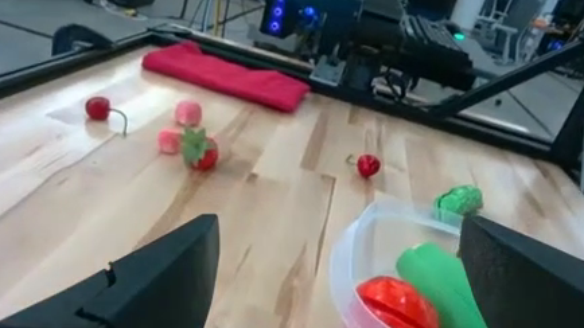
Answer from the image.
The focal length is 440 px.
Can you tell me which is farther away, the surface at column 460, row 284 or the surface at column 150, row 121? surface at column 150, row 121
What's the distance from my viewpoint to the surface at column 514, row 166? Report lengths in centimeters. 72
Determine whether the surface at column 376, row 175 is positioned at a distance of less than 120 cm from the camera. Yep
